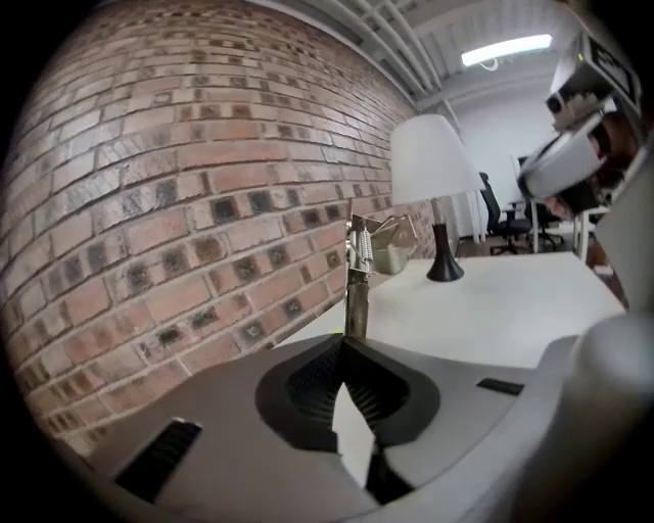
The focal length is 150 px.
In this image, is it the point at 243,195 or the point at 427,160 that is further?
the point at 243,195

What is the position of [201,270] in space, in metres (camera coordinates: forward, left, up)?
(0.211, 0.226, -0.021)

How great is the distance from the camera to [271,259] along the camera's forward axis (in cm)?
29.8

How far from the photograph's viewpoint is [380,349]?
8.2 centimetres

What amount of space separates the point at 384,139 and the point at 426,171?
2.108 ft

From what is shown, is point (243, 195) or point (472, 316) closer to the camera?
point (472, 316)

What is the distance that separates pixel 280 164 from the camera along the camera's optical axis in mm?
311

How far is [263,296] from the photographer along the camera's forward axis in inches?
11.11

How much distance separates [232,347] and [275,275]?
0.165 meters

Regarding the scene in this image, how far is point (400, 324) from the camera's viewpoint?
0.813ft

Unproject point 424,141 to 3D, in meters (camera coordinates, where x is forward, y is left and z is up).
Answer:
(0.225, -0.166, 0.219)

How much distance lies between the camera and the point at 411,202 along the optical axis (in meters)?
0.265

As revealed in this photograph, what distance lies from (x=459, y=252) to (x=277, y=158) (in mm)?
2735

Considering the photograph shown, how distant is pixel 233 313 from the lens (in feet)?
0.796

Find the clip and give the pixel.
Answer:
(358,271)

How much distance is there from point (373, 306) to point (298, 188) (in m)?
0.324

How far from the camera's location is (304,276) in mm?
346
